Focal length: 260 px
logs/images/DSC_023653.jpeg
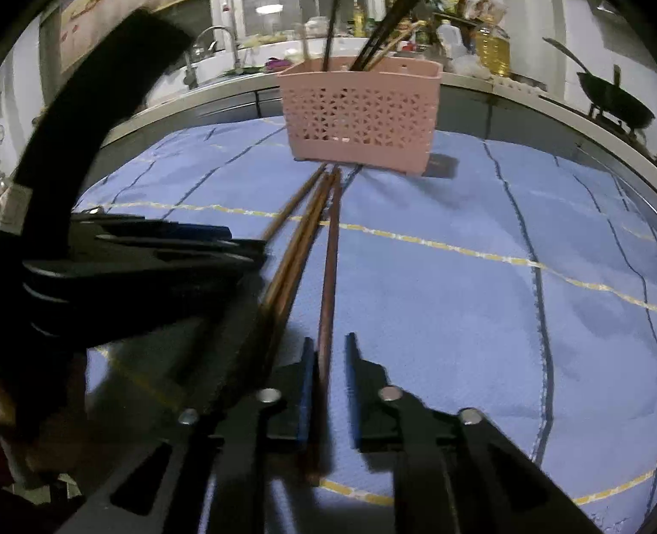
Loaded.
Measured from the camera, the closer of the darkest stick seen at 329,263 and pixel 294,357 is pixel 294,357.
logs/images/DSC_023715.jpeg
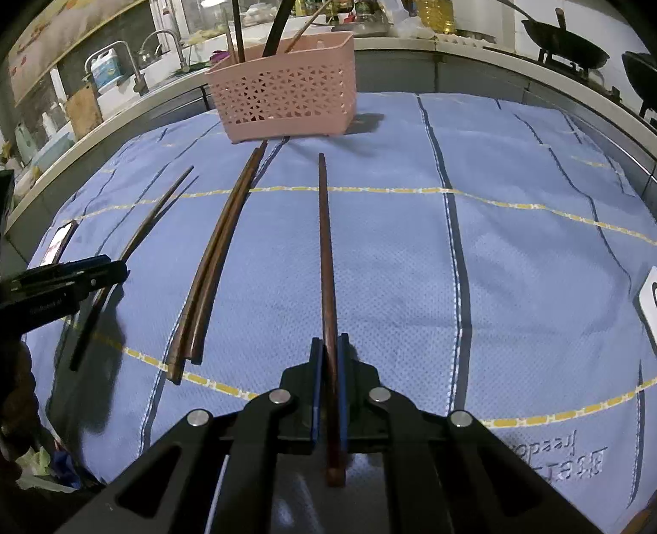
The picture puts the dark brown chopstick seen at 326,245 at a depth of 16.5cm.
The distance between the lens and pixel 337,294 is 14.4cm.
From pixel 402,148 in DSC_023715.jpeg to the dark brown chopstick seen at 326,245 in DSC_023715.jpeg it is 14.0cm.
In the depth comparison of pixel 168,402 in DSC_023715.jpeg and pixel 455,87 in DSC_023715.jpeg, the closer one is pixel 168,402 in DSC_023715.jpeg.
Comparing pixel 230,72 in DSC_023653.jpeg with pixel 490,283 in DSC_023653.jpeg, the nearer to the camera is pixel 490,283 in DSC_023653.jpeg.
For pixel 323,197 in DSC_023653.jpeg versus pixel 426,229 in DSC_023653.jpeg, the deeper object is pixel 323,197 in DSC_023653.jpeg.
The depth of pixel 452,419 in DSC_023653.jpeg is 6.4cm.
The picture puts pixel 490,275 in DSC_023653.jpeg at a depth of 14.8cm.
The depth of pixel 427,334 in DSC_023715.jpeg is 12.1cm.
